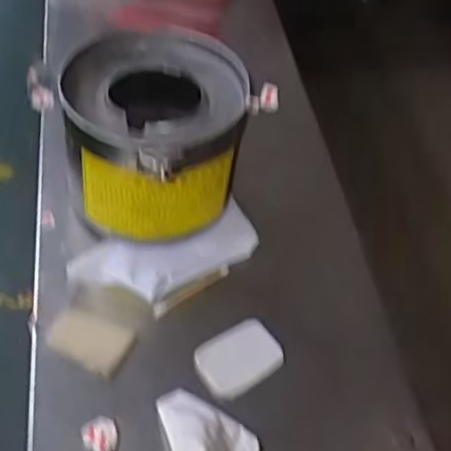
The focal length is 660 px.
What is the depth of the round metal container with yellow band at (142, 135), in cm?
53.2
